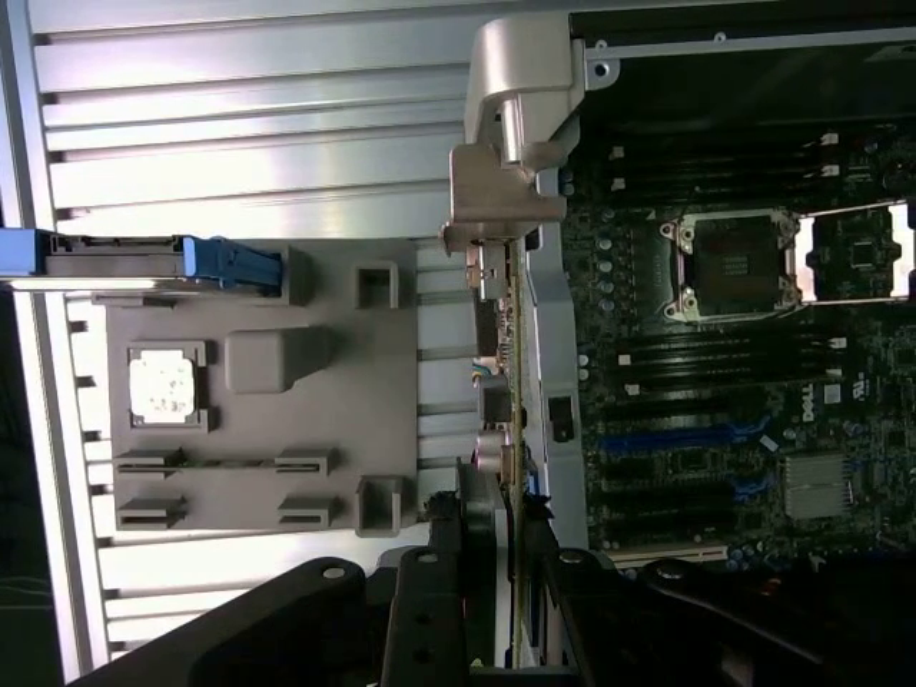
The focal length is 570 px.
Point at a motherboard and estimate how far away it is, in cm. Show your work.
Location: (739, 264)
Endpoints: (737, 133), (748, 569)
Size in the image = √((748 - 737)² + (569 - 133)²) = 436 px
Real size ≈ 30.5 cm
Distance = focal length · real size / size in the image = 570 · 30.5 / 436 = 39.9 cm
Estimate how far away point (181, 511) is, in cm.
40.2
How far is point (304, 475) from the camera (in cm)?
40.3
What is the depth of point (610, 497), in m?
0.40
